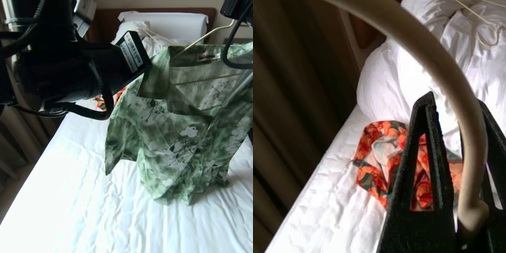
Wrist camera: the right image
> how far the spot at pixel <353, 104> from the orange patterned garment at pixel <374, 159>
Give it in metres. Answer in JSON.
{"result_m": 1.18}
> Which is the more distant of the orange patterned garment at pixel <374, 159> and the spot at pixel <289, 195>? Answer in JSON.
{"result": "spot at pixel <289, 195>"}
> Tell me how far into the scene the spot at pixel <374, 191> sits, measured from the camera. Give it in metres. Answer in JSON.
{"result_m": 1.02}
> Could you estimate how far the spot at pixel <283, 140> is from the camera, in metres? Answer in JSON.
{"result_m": 1.86}
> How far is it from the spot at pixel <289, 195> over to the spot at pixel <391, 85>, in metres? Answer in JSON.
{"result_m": 0.96}
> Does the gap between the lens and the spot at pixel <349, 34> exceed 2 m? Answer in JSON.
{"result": false}
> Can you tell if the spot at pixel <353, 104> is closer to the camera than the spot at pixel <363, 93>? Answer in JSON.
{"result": false}
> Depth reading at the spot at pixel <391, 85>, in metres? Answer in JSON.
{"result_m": 1.13}
